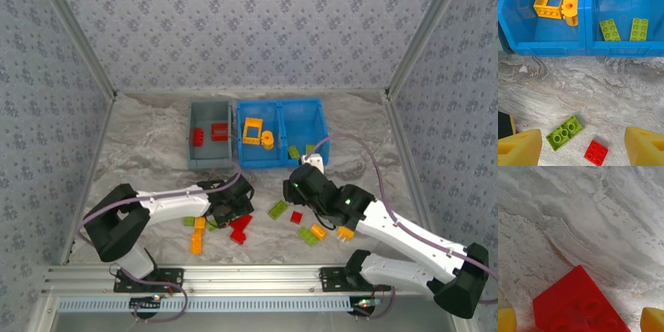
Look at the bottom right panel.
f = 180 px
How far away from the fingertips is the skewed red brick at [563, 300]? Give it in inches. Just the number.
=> 0.8
